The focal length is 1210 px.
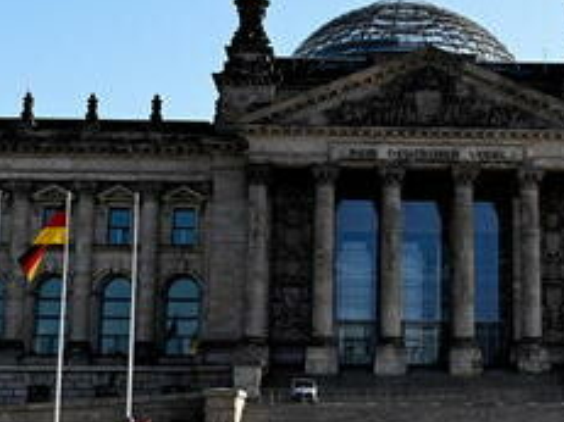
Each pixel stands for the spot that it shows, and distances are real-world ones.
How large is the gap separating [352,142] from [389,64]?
504 centimetres

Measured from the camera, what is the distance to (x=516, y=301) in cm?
6752

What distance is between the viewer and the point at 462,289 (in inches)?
2626

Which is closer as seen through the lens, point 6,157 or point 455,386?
point 455,386

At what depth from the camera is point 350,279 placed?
7184 centimetres

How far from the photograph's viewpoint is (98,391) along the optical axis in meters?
71.2

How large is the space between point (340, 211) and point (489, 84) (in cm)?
1175

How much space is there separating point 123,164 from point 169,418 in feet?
68.8

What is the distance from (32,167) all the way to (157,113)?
8044 millimetres

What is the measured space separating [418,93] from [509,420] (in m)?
21.7

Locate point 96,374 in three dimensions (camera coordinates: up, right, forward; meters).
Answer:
(-9.39, -10.52, 71.40)

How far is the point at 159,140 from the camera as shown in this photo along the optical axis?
7352 centimetres

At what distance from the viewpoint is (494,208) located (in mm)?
72571

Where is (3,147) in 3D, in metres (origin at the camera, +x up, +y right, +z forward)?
(3.76, -16.28, 74.07)

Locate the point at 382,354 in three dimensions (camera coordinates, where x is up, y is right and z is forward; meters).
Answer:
(-7.81, 5.45, 65.66)

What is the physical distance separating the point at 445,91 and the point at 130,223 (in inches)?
805

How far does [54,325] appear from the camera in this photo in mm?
73003

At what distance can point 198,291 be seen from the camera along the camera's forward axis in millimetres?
72922

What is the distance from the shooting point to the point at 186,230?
73684 mm
